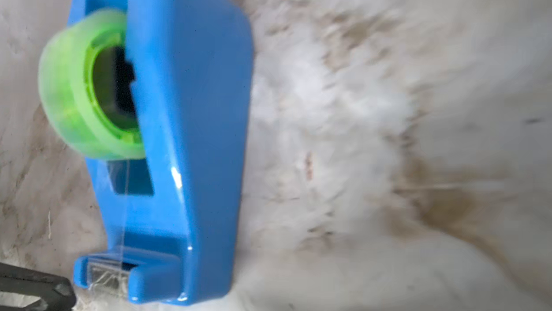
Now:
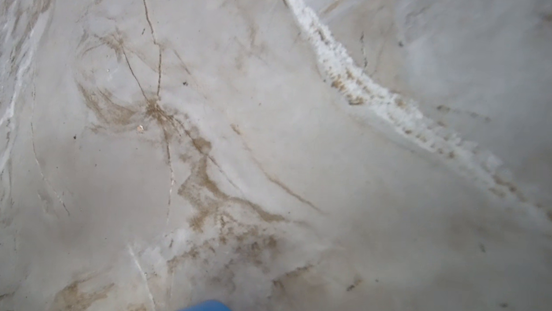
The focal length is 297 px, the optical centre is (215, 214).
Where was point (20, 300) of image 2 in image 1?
[7, 139]
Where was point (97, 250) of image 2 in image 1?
hidden
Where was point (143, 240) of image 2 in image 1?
hidden
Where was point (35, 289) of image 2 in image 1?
[16, 122]
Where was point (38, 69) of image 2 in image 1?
out of view
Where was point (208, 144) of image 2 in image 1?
out of view
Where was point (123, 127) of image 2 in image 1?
out of view
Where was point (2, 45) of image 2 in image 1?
out of view
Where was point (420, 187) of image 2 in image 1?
out of view
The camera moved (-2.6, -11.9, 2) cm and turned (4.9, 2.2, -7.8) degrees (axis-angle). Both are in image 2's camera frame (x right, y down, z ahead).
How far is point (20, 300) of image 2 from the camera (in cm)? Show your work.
Match in image 1: (7, 139)
Lens distortion: small, but non-square pixels can throw off triangulation
Depth ≈ 21.9 cm
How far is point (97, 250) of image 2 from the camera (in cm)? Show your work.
Match in image 1: hidden, so can't triangulate
Depth ≈ 18.6 cm
